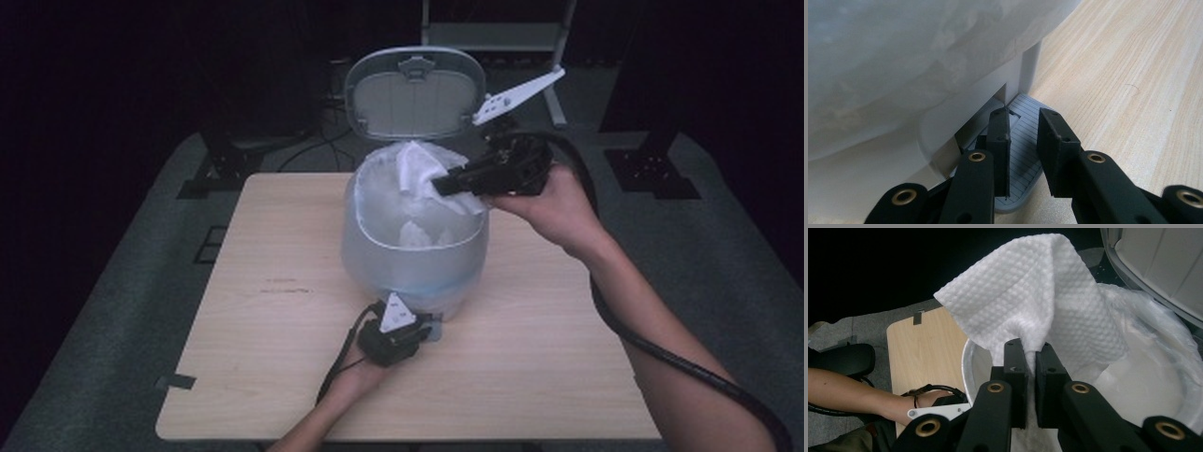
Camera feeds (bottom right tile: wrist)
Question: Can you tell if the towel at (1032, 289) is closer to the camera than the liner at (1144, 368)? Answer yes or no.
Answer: Yes.

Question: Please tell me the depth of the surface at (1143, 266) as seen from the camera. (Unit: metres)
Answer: 0.202 m.

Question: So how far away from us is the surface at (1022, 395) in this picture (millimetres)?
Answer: 76 mm.

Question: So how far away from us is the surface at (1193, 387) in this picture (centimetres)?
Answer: 17.1 cm.

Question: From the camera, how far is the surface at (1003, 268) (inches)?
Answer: 4.1 in.

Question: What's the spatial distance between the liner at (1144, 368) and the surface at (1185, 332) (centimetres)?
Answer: 5.7 cm.

